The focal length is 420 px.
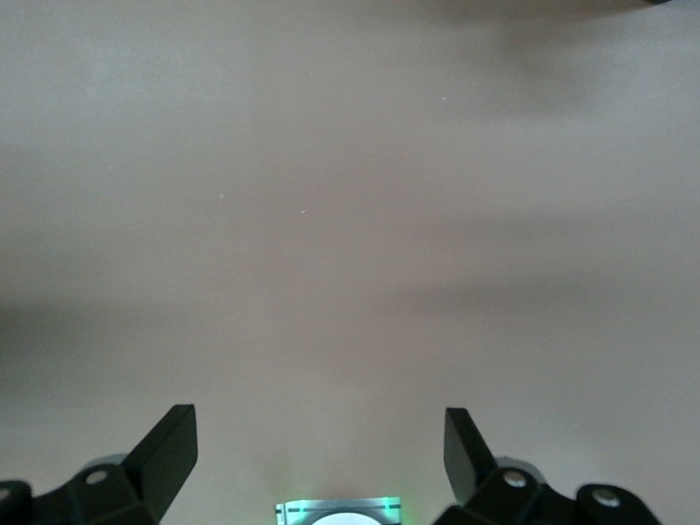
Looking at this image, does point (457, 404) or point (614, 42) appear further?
point (457, 404)

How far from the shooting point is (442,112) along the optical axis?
482mm

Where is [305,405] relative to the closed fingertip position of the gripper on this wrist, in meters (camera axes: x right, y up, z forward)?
(-0.055, -0.139, 0.431)

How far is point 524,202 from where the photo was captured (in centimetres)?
51.7

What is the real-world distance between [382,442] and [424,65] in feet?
1.661

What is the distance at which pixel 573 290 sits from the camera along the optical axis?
55.3cm

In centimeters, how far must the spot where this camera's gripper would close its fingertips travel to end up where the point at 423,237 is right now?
38.7

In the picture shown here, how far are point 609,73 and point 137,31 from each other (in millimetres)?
523

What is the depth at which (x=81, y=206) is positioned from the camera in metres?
0.502

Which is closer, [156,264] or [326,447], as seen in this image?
[156,264]

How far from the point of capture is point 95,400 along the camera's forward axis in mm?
584

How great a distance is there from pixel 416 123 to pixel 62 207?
0.430 metres

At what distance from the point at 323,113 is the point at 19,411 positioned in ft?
1.914

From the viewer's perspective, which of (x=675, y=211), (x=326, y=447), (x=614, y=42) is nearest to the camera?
(x=614, y=42)

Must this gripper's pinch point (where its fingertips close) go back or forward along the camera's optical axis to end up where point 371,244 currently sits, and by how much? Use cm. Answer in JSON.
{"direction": "forward", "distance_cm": 36.3}

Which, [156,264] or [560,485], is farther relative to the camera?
[560,485]

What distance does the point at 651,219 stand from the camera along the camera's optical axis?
0.528 meters

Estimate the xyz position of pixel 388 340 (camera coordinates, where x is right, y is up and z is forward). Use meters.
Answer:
(0.048, -0.103, 0.568)

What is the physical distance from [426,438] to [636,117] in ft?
1.634

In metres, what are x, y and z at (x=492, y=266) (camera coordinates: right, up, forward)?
(0.179, -0.003, 0.540)

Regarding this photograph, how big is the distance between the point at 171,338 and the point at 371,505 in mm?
399

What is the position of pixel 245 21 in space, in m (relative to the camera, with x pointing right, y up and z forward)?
(-0.114, 0.260, 0.448)

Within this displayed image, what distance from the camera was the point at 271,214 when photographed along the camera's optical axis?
51.2 centimetres

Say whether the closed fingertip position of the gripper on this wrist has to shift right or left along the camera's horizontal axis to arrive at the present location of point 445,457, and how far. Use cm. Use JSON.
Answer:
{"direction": "right", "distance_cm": 4.4}

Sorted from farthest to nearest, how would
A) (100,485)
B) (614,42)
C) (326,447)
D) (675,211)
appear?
(326,447) > (675,211) > (614,42) > (100,485)

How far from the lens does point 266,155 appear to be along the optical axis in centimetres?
49.1

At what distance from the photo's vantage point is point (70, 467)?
24.26 inches
